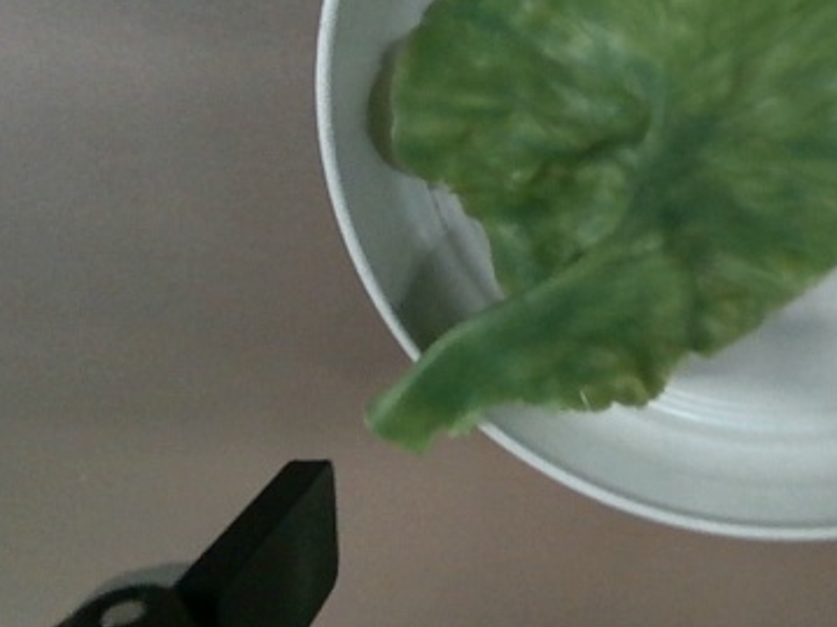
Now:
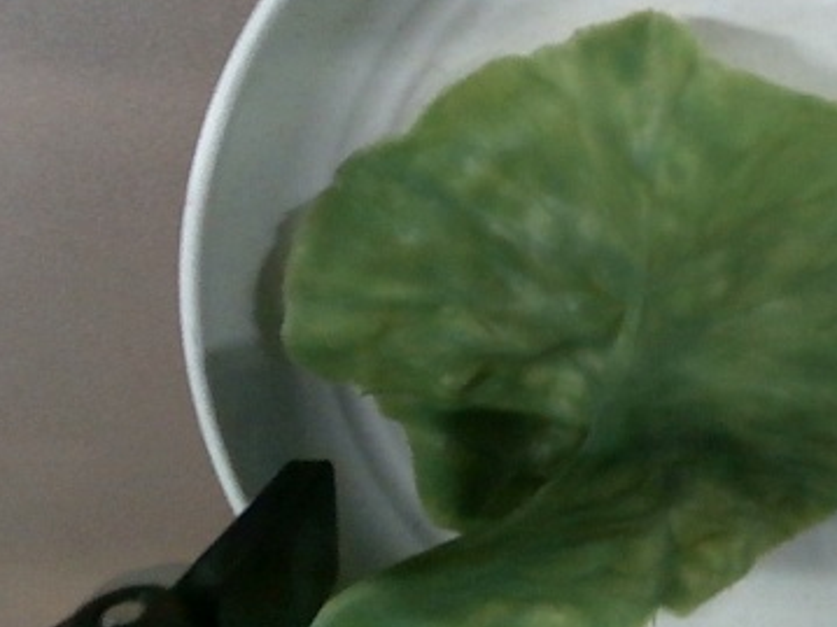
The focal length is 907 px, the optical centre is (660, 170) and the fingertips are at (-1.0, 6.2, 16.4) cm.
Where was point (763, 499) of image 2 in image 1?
[768, 264]
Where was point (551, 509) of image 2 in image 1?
[601, 265]
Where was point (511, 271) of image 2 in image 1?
[563, 85]
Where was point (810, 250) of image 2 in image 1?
[794, 53]
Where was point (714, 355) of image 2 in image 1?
[723, 144]
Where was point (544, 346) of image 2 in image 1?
[590, 143]
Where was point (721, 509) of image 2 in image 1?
[735, 274]
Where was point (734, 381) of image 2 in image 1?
[739, 163]
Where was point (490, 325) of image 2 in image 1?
[549, 126]
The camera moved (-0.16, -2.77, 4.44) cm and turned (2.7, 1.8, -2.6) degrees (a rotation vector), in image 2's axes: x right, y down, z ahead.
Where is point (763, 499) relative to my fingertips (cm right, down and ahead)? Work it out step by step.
Same point in image 1: (768, 264)
Lens distortion: small
Without the rotation = (768, 264) rotated by (-2.7, -1.8, 2.6) degrees = (734, 311)
Parallax in y = 311 - 499 = -188 px
Pixels from centre = 311 - 170 = 141 px
Depth = (focal length × move down - pixels from centre × move ahead) / parallax = (907 × (-2.77) - 141 × 4.44) / (-188) = (-2512.39 - 626.04) / (-188) = -3138.43 / (-188) = 16.7 cm
Right of the camera = (x - centre x) × depth / focal length = (763 - 660) × 16.7 / 907 = 1.9 cm
Down from the camera = (y - centre y) × depth / focal length = (499 - 170) × 16.7 / 907 = 6.1 cm
Offset = (right, down, depth) - fingertips = (1.9, 6.1, 16.7) - (-1.0, 6.2, 16.4) = (2.9, -0.1, 0.3) cm
Between the fingers? maybe
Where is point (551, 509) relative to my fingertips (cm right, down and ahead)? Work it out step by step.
Same point in image 1: (601, 265)
Lens distortion: small
Without the rotation = (601, 265) rotated by (-2.7, -1.8, 2.6) degrees = (567, 305)
Parallax in y = 305 - 509 = -204 px
Pixels from centre = 305 - 170 = 135 px
Depth = (focal length × move down - pixels from centre × move ahead) / parallax = (907 × (-2.77) - 135 × 4.44) / (-204) = (-2512.39 - 599.4) / (-204) = -3111.79 / (-204) = 15.3 cm
Right of the camera = (x - centre x) × depth / focal length = (551 - 660) × 15.3 / 907 = -1.8 cm
Down from the camera = (y - centre y) × depth / focal length = (509 - 170) × 15.3 / 907 = 5.7 cm
Offset = (right, down, depth) - fingertips = (-1.8, 5.7, 15.3) - (-1.0, 6.2, 16.4) = (-0.8, -0.5, -1.1) cm
Between the fingers? yes
